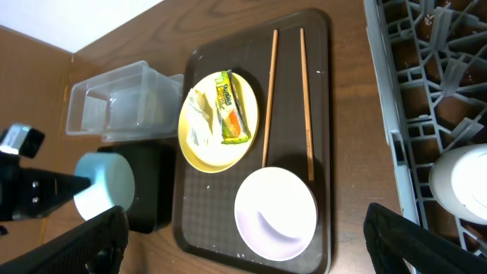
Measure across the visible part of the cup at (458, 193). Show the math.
Physical span ≈ 5.6 cm
Edges: (458, 148), (458, 218)
Apparent span = 218 − 148 = 70 px
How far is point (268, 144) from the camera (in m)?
0.395
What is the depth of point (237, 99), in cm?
43.1
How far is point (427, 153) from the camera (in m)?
0.273
